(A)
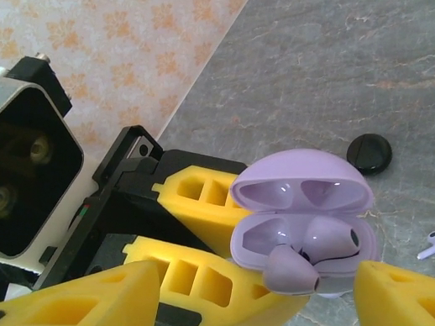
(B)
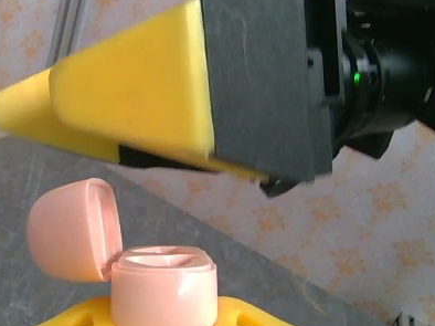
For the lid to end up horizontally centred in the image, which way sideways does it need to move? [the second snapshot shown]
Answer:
right
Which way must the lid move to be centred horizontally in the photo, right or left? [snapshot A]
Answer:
left
